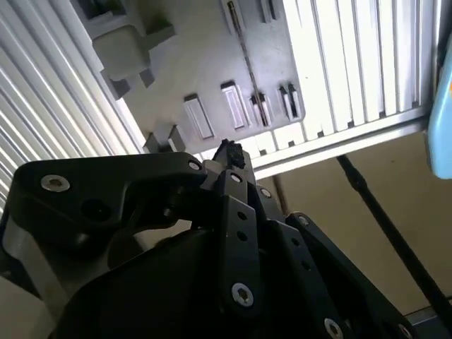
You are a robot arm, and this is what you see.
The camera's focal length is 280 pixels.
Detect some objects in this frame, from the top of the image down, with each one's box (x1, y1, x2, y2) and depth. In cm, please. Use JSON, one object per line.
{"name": "ribbed metal panel", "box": [0, 0, 144, 209], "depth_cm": 34.8}
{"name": "ribbed metal panel", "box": [241, 0, 451, 178], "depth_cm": 32.5}
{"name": "thin metal rod", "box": [227, 1, 270, 126], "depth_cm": 27.4}
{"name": "light blue plastic object", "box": [427, 39, 452, 179], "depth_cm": 32.3}
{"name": "thin metal rod", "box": [272, 174, 290, 216], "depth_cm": 70.7}

